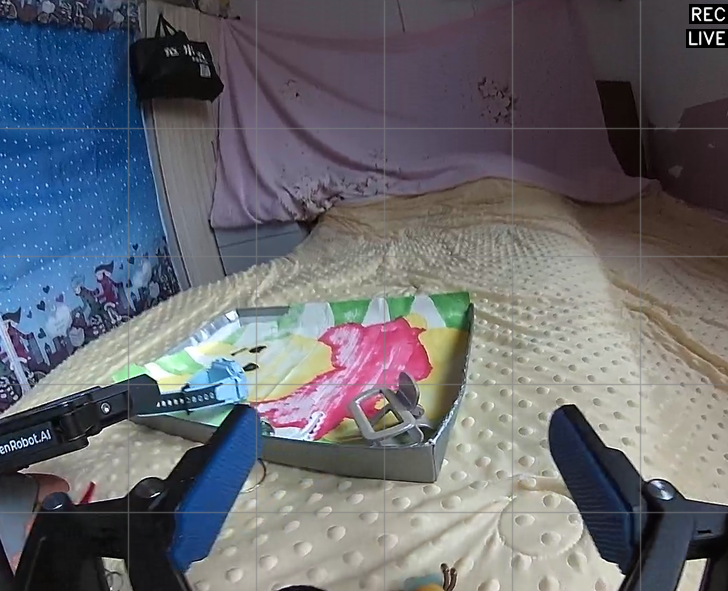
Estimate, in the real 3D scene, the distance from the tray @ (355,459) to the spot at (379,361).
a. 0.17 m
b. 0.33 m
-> a.
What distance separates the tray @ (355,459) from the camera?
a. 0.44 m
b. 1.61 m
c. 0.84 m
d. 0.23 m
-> d.
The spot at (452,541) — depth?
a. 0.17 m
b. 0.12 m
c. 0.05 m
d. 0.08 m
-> a.
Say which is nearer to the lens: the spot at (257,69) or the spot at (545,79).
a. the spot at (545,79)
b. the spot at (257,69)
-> a.
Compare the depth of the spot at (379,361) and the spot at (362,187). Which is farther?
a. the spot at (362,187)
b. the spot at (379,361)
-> a.
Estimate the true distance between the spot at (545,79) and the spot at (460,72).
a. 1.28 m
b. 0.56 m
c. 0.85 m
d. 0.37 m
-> d.
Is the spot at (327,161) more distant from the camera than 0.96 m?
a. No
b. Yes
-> b.
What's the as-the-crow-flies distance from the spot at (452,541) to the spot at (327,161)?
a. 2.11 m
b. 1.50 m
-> b.
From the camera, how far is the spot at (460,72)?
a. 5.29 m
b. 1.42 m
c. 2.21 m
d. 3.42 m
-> b.
